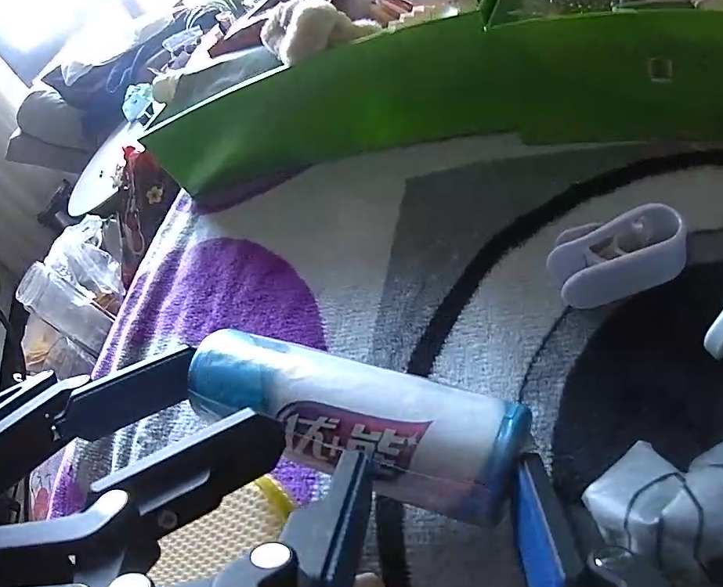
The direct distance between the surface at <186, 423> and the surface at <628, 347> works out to 0.197 metres.
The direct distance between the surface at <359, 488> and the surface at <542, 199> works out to 0.147 metres.
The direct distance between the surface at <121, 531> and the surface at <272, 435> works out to 0.047 metres.
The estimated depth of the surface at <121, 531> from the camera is 0.092 metres.
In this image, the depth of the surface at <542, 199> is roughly 0.192 metres.
